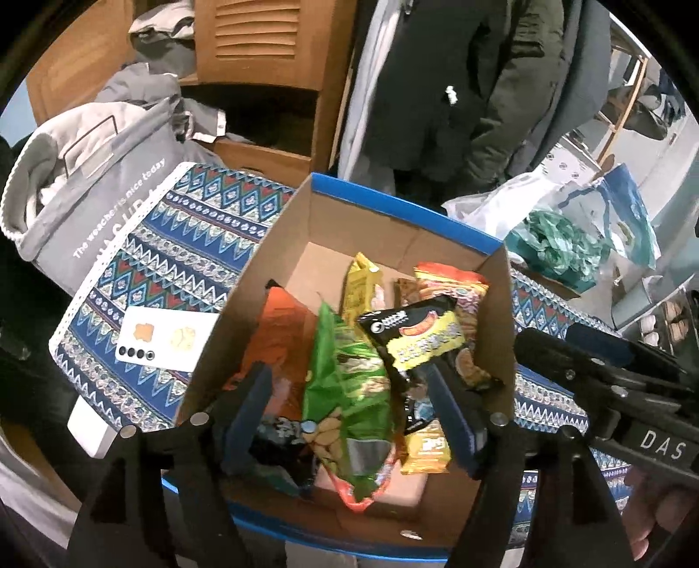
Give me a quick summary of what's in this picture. A two-jaw black gripper is over an open cardboard box of snack packets, with a patterned blue cloth, clothes and bags around it.
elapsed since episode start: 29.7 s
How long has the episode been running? 29.7 s
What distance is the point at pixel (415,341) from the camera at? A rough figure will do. Close to 21 centimeters.
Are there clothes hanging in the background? Yes, several garments
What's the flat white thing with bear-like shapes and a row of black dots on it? It looks like a phone or a phone case lying on the patterned cloth.
